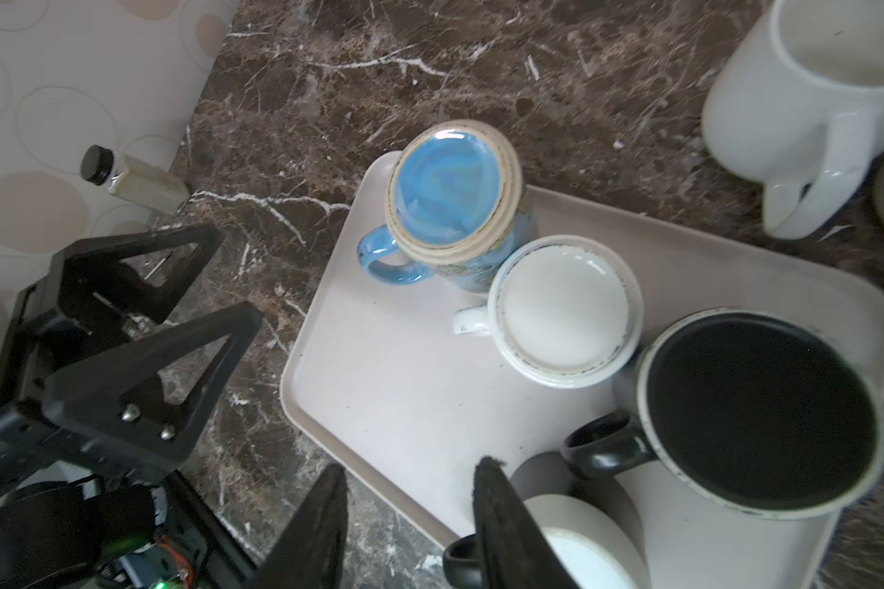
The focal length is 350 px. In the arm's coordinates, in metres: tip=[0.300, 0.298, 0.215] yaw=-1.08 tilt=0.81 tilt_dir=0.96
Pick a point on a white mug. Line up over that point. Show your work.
White mug: pixel (563, 314)
Where the gripper would land: (518, 407)
Gap right in the image ≈ 0.040 m
Gap up in the image ≈ 0.055 m
Image right, in the arm's axes = (cos(yaw), sin(yaw)) = (cos(-1.08), sin(-1.08)) = (0.471, -0.882)
Image up, in the arm's axes = (-sin(yaw), cos(yaw)) = (0.882, 0.471)
Move = gap right · image right + gap up · image up = 0.040 · (0.471, -0.882) + 0.055 · (0.882, 0.471) = (0.067, -0.009) m
New position = tip + move = (0.300, 0.298) + (0.067, -0.009) = (0.367, 0.289) m
Distance to move = √(0.067² + (-0.009)²) = 0.068 m
Lined up before moving (within 0.02 m)? 0.068 ≥ 0.02, so no
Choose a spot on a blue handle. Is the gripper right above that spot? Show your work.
Blue handle: pixel (378, 245)
Where the gripper would land: (518, 407)
Gap right in the image ≈ -0.069 m
Gap up in the image ≈ 0.103 m
Image right, in the arm's axes = (cos(yaw), sin(yaw)) = (cos(-1.08), sin(-1.08)) = (0.471, -0.882)
Image up, in the arm's axes = (-sin(yaw), cos(yaw)) = (0.882, 0.471)
Move = gap right · image right + gap up · image up = -0.069 · (0.471, -0.882) + 0.103 · (0.882, 0.471) = (0.058, 0.109) m
New position = tip + move = (0.300, 0.298) + (0.058, 0.109) = (0.358, 0.407) m
Distance to move = √(0.058² + 0.109²) = 0.123 m
Lined up (within 0.02 m)? 0.123 ≥ 0.02, so no
